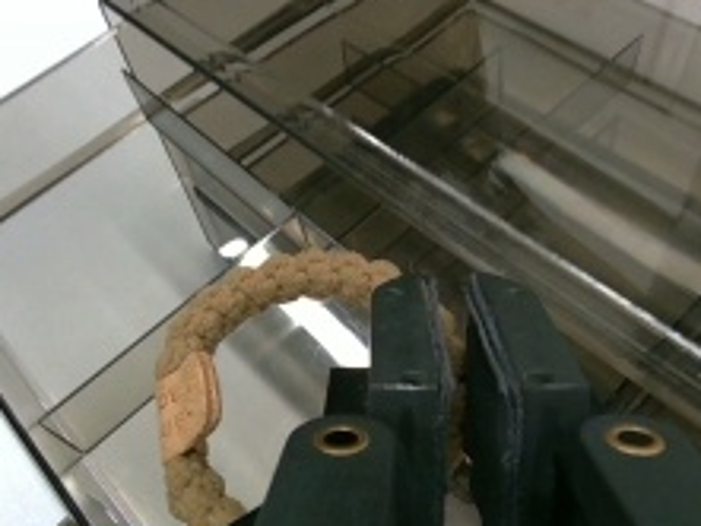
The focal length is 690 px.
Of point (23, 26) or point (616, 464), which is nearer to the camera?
point (616, 464)

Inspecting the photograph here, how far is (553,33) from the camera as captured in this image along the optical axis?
0.232m

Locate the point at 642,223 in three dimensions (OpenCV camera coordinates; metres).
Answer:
(0.100, -0.013, 0.230)

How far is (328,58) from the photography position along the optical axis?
0.730 ft

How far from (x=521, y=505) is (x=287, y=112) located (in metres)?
0.094

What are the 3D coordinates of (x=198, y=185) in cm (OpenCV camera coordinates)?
(-4.8, -2.4, 22.2)

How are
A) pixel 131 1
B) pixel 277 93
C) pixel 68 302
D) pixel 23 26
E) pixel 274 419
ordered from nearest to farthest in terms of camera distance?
pixel 277 93 → pixel 131 1 → pixel 274 419 → pixel 68 302 → pixel 23 26

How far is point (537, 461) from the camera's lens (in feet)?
0.242

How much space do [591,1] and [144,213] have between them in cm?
18.2

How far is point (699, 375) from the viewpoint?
0.099 metres

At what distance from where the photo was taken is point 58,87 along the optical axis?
0.177m

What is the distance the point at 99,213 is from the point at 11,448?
0.098 m

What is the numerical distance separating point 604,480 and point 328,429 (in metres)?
0.028

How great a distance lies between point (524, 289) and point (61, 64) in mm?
135

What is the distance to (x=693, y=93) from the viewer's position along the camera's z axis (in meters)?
0.209

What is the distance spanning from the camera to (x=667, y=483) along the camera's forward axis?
6.1 centimetres

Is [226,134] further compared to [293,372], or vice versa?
[293,372]

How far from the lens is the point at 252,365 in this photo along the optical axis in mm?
231

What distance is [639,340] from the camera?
0.104 metres

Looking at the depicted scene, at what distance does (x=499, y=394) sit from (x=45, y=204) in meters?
0.258

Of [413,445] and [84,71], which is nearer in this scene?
[413,445]

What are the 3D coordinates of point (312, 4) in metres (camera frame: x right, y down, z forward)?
(-0.011, -0.077, 0.209)

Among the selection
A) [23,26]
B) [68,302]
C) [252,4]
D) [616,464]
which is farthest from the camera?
[23,26]
